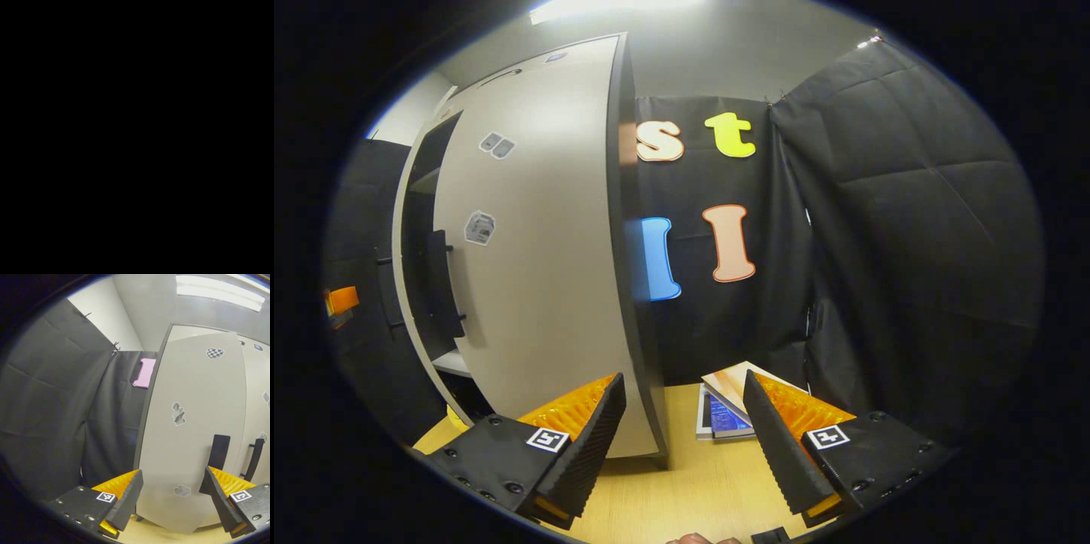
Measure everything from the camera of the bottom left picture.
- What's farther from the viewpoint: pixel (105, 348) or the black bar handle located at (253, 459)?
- pixel (105, 348)
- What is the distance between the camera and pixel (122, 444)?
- about 91.6 cm
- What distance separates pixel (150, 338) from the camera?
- about 220.9 cm
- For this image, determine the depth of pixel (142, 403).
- about 94.7 cm
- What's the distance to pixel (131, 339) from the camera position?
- about 204.4 cm
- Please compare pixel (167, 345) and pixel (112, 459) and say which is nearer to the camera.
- pixel (167, 345)
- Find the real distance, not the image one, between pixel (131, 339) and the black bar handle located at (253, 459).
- about 256.9 cm
